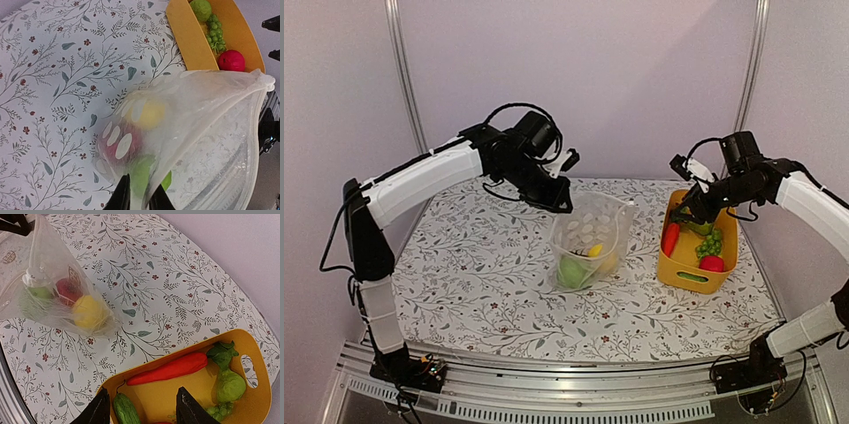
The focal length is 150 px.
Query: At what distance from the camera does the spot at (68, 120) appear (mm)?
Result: approx. 284mm
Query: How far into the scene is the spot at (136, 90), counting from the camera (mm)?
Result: approx. 307mm
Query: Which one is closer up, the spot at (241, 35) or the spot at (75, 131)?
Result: the spot at (75, 131)
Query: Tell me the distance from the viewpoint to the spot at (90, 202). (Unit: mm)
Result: approx. 271mm
